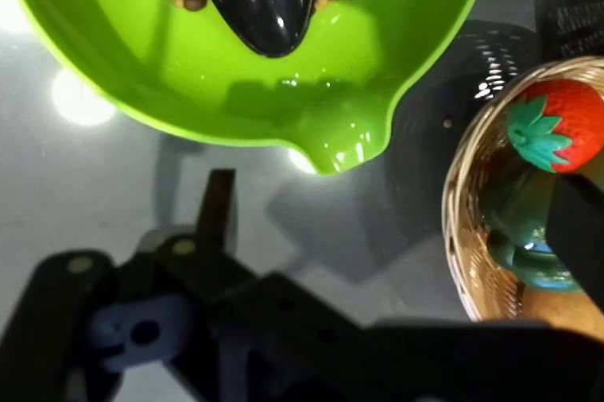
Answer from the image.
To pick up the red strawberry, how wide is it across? roughly 4.5 centimetres
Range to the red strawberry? roughly 27.0 centimetres
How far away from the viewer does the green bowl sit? roughly 27.6 centimetres
